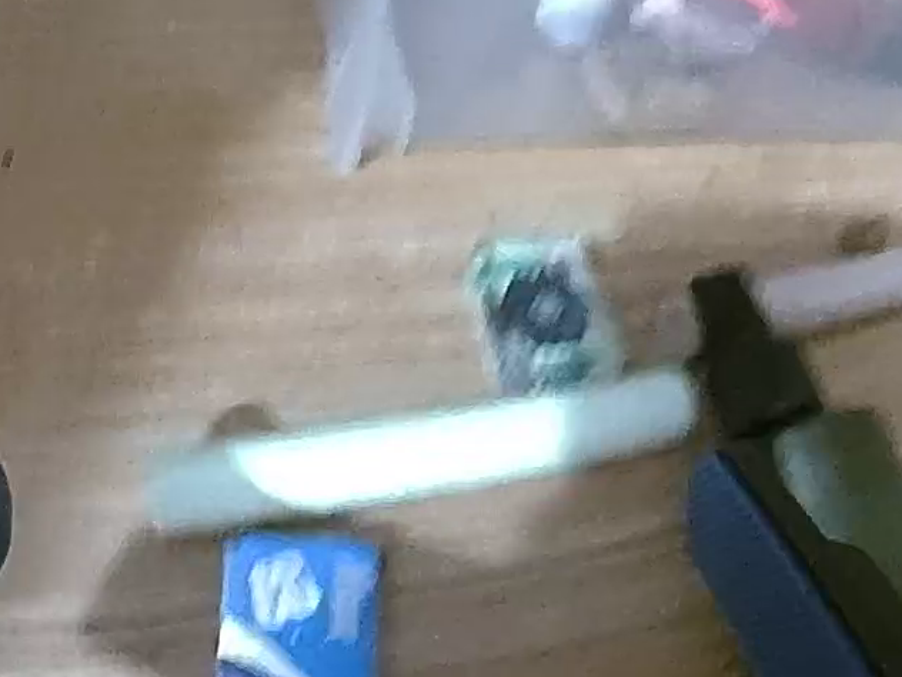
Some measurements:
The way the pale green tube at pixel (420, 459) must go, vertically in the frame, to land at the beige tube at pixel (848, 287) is up.
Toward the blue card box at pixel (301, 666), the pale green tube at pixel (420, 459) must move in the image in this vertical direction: down.
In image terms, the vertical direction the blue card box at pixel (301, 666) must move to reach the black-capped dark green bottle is up.
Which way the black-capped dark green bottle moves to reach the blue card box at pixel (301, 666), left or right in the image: left.
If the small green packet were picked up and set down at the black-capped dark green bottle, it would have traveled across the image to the right.
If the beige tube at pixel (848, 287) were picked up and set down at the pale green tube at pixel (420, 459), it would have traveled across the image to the left.
